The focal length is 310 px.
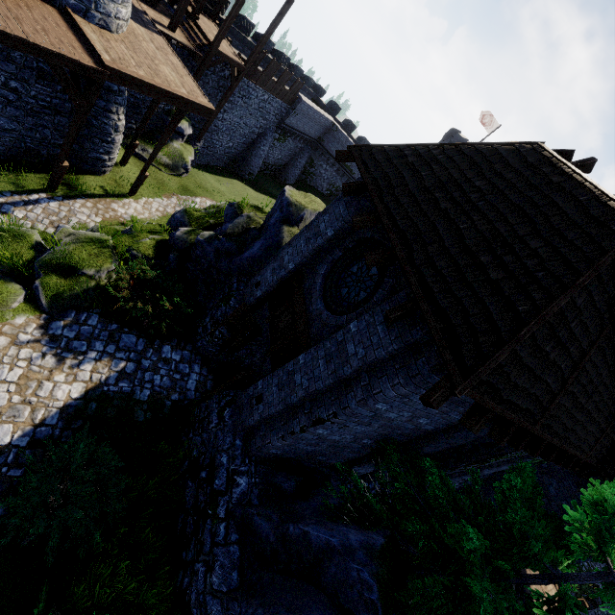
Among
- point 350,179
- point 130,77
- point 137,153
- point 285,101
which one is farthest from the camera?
point 350,179

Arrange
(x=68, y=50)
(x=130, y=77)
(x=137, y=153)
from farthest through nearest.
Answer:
(x=137, y=153) > (x=130, y=77) > (x=68, y=50)

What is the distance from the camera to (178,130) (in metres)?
19.5

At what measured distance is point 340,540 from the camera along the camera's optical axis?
5.27 metres

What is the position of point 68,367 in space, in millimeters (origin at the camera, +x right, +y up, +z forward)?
(-6079, -1529, 7828)

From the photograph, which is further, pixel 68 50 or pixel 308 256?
pixel 68 50

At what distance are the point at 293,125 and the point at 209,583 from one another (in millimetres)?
33582

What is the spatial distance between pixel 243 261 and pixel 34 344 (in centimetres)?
608

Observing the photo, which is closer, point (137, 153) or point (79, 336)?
point (79, 336)

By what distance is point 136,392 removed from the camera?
27.7 feet

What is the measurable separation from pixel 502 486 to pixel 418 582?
2.10 m

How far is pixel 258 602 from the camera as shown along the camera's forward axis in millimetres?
5152

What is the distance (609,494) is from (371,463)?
4.83m

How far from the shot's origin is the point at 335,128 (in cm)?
3503

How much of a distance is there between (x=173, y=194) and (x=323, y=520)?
19.0 meters

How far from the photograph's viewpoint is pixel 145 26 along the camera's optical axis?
1351 centimetres

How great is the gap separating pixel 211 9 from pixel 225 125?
6.83 m

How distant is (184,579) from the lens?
20.2 feet

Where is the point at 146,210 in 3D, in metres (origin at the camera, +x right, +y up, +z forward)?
(-8.44, 5.06, 16.12)

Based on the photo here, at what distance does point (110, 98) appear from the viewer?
41.8 feet

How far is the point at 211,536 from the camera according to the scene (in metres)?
6.30

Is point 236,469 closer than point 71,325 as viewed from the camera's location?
Yes

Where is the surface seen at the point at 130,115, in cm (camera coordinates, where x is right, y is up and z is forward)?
(-981, 1061, 1702)
